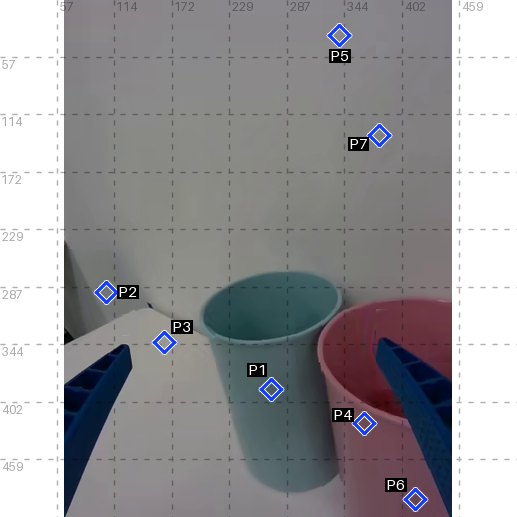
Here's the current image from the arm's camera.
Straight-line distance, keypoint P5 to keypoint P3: 25.6 inches.
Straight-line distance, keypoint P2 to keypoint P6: 45.7 inches.
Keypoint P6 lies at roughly 9.4 inches from the camera.
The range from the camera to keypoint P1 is 13.5 inches.
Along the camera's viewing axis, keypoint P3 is 28.9 inches out.
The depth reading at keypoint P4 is 9.0 inches.
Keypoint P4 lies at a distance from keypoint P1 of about 5.2 inches.
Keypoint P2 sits 46.7 inches from the camera.
